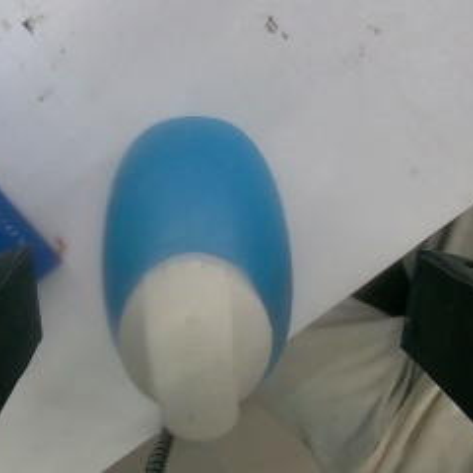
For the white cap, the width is 1.2 inches.
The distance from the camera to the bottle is 3.6 inches.
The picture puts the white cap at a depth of 3.2 inches.
